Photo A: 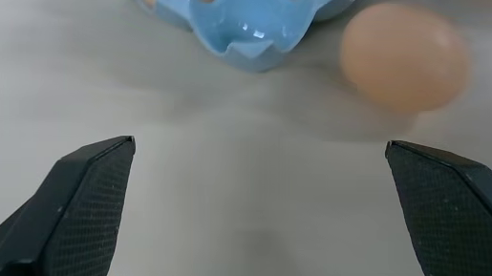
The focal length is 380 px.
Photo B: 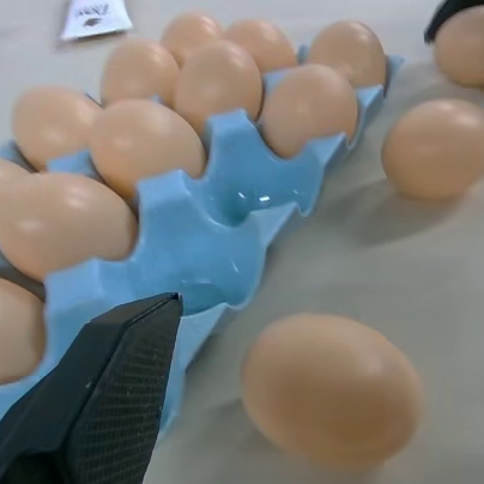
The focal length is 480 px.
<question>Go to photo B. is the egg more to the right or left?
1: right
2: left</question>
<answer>1: right</answer>
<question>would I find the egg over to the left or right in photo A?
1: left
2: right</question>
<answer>2: right</answer>
